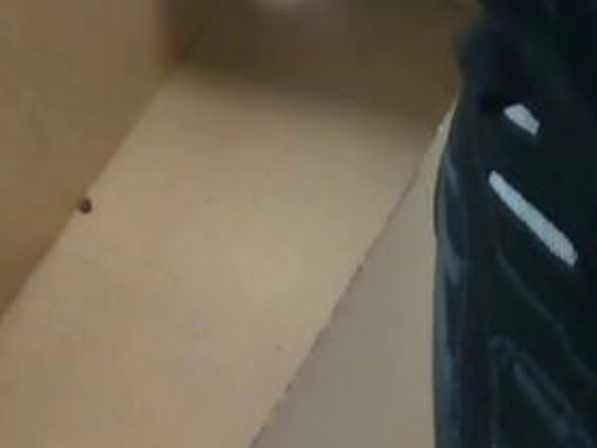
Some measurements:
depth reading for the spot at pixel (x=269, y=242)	522 mm
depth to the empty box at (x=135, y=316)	525 mm
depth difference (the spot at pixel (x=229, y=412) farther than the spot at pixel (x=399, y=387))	72 mm
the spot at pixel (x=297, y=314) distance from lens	499 mm
